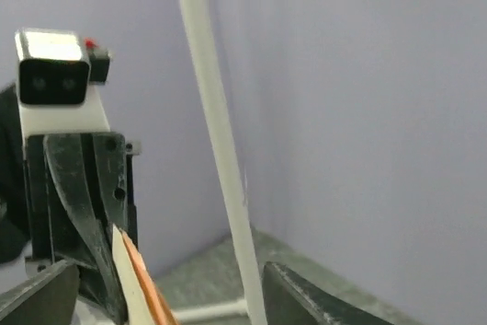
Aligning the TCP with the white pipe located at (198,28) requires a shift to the right.
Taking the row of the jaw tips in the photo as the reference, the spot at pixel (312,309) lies below it.
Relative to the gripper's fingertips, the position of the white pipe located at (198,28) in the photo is higher.
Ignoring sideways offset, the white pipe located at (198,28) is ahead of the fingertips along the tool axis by 31.3 centimeters.
